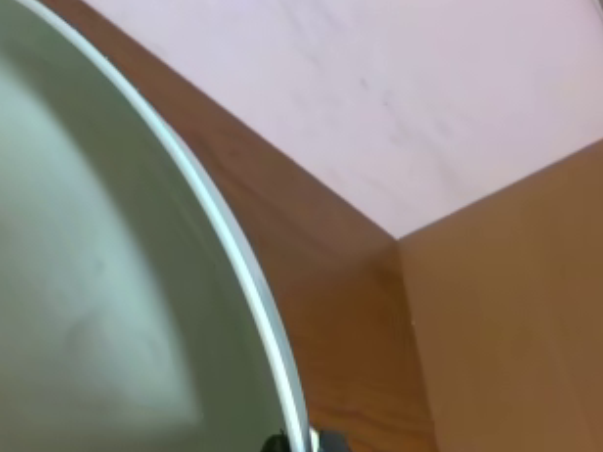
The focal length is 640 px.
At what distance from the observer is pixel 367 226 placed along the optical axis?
34.98 inches

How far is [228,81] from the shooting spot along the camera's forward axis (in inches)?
26.73

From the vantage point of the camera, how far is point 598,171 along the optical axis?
799mm

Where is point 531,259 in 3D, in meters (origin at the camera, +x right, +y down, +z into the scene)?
(0.290, 0.043, 0.807)

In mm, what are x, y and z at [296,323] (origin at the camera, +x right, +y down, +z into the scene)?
(-5, 99, 634)

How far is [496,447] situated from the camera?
2.408ft

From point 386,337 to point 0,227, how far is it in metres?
0.692

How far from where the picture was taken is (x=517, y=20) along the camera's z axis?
2.178ft

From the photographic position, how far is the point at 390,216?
910 mm

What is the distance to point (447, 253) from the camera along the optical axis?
0.891 m

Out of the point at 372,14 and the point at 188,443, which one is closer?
the point at 188,443

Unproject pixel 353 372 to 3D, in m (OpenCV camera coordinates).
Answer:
(0.056, 0.159, 0.683)

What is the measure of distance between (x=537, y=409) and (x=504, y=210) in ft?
0.888

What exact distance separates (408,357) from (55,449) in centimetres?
71.7

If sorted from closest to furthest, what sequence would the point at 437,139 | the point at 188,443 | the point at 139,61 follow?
the point at 188,443 < the point at 139,61 < the point at 437,139

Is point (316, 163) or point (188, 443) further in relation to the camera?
point (316, 163)

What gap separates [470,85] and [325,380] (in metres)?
0.368

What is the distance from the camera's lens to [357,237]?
2.779 feet

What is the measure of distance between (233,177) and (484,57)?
30.1 centimetres

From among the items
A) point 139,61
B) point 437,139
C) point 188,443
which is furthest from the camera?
point 437,139

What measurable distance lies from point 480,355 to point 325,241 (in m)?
0.244

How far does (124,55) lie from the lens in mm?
594

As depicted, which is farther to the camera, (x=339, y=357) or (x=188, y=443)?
(x=339, y=357)
